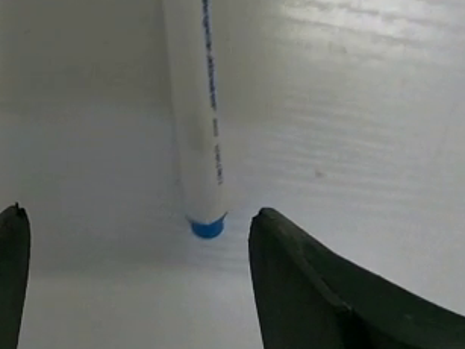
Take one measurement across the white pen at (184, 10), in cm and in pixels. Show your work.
Real span ≈ 1.2 cm
Edges: (165, 12), (209, 8)
Span in the image = √((209 - 165)² + (12 - 8)²) = 44 px
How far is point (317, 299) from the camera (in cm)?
9.1
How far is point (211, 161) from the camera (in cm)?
17.7
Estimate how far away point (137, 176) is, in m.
0.182
